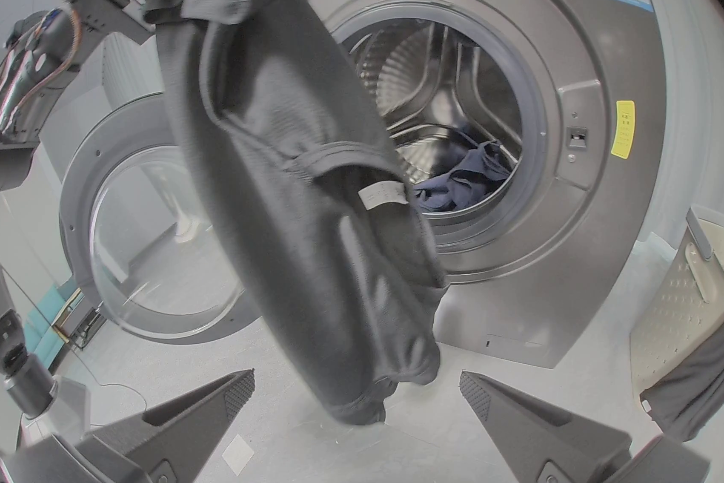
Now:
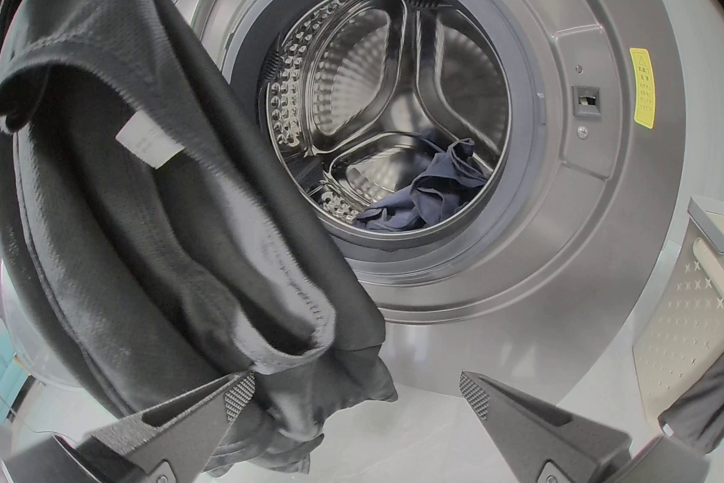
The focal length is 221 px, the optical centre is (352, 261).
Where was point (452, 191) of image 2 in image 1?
[480, 182]
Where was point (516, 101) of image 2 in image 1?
[526, 136]
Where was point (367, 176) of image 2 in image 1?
[405, 157]
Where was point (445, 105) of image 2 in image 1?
[479, 103]
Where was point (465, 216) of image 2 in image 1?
[487, 205]
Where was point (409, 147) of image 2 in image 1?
[445, 137]
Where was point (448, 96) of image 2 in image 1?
[482, 95]
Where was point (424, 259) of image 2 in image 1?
[455, 235]
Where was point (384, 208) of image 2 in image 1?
[423, 190]
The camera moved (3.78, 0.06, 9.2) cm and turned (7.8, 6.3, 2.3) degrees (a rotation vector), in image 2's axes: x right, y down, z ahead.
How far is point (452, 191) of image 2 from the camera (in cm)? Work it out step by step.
In image 1: (480, 182)
Lens distortion: too large to triangulate
Estimated depth ≈ 27.8 cm
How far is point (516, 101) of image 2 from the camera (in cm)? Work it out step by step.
In image 1: (526, 136)
Lens distortion: too large to triangulate
Estimated depth ≈ 10.4 cm
